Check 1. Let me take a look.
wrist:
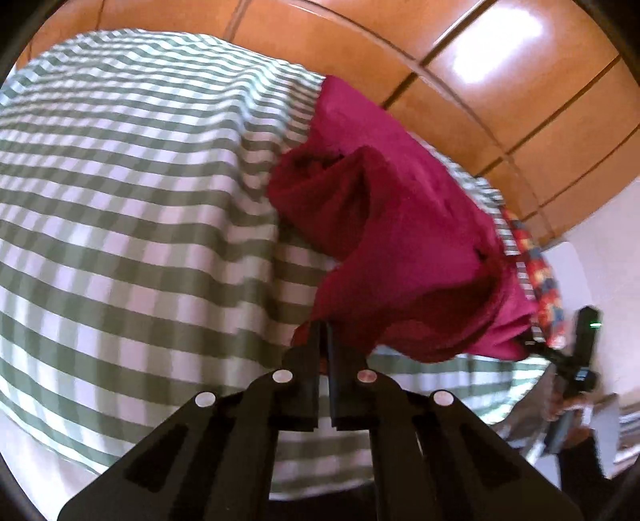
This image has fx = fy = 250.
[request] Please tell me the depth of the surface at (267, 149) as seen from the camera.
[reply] 199 mm
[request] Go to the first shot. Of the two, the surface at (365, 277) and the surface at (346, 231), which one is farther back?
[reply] The surface at (346, 231)
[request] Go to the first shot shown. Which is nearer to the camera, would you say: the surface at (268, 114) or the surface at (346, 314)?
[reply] The surface at (346, 314)
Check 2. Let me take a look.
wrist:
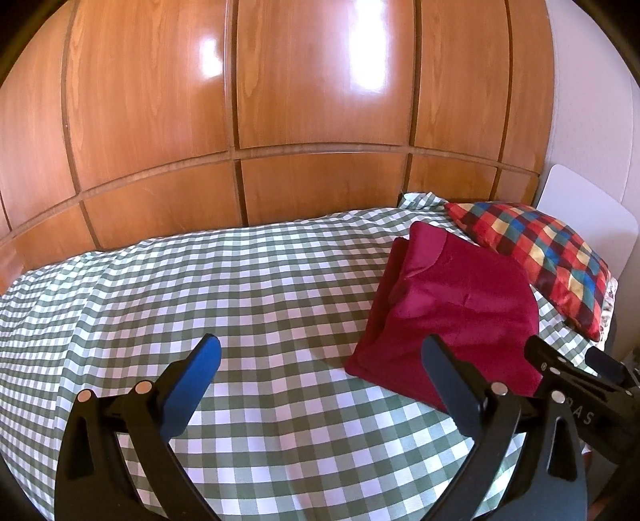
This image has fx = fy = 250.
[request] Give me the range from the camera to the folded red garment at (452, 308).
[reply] 222 mm
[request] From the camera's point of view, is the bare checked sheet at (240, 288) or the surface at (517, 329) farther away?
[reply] The bare checked sheet at (240, 288)
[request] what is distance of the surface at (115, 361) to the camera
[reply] 214 mm
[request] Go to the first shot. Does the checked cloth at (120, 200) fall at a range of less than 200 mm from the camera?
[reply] Yes
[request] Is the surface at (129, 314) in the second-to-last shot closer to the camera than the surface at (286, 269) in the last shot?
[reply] Yes
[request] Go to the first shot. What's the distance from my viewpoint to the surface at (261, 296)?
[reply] 133 mm
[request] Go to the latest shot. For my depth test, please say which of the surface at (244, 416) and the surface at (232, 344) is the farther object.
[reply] The surface at (232, 344)
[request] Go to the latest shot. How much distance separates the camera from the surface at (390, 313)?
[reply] 211 mm
